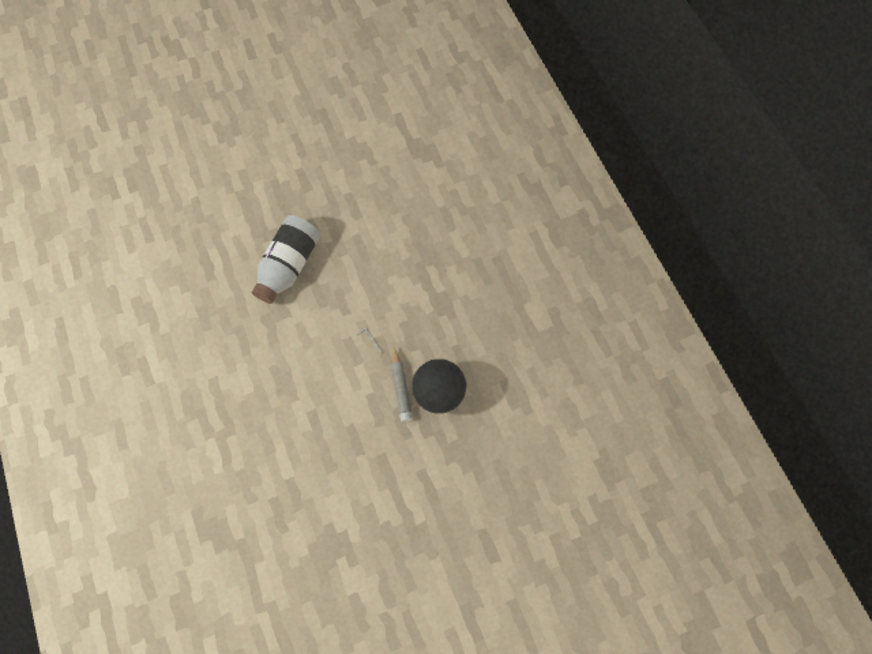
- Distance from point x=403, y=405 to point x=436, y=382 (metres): 0.067 m
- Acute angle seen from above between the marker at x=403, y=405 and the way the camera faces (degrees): 11°
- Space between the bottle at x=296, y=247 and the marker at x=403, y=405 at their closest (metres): 0.156 m
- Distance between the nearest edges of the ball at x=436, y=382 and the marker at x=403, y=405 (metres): 0.012 m
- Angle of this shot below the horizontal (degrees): 71°
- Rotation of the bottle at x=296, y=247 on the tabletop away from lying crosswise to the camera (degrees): 66°
